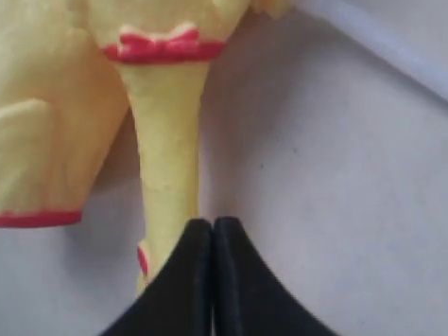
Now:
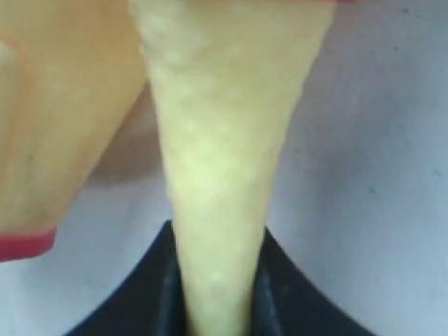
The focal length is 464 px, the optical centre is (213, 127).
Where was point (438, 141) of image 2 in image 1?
[288, 134]
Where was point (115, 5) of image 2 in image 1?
[82, 85]
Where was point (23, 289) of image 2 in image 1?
[49, 276]
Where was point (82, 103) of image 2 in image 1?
[71, 140]
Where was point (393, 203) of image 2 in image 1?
[270, 176]
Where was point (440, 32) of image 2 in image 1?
[279, 70]
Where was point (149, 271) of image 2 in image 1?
on the gripper
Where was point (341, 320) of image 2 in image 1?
on the gripper
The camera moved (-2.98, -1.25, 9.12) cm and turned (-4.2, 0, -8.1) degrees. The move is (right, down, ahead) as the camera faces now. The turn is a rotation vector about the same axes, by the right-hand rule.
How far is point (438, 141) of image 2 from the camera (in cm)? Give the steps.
Same point in image 1: (288, 134)
Lens distortion: small
With the camera's turn undone = (288, 134) rotated by (4.2, 0, 8.1) degrees = (289, 111)
Parallax in x = 289 - 438 = -149 px
Pixels from centre = 289 - 213 = 76 px
Depth = (focal length × move right - pixels from centre × move ahead) / parallax = (464 × (-2.98) - 76 × 9.12) / (-149) = (-1382.72 - 693.12) / (-149) = -2075.84 / (-149) = 13.9 cm
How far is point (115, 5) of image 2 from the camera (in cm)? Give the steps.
Same point in image 1: (82, 85)
Lens distortion: small
With the camera's turn undone = (82, 85) rotated by (4.2, 0, 8.1) degrees = (90, 32)
Parallax in y = 32 - 5 = 27 px
Pixels from centre = 32 - 127 = -95 px
Depth = (focal length × move down - pixels from centre × move ahead) / parallax = (464 × (-1.25) - (-95) × 9.12) / 27 = (-580 - (-866.4)) / 27 = 286.4 / 27 = 10.6 cm
